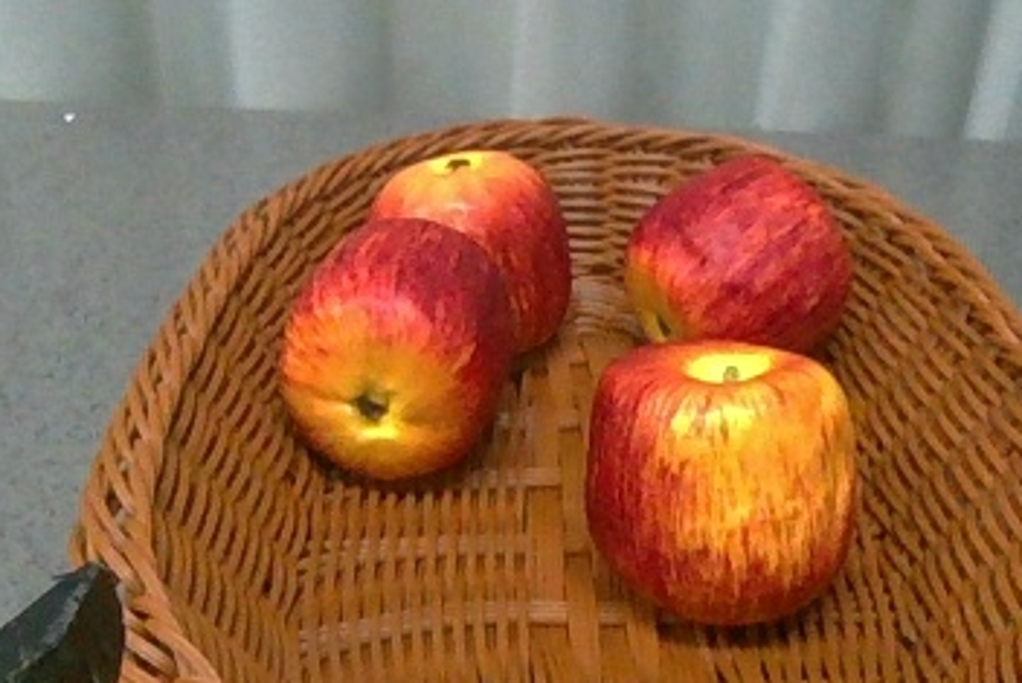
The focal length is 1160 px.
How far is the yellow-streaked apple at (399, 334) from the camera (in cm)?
33.0
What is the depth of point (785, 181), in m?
0.363
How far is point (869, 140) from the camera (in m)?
0.651
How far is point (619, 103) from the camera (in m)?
0.686
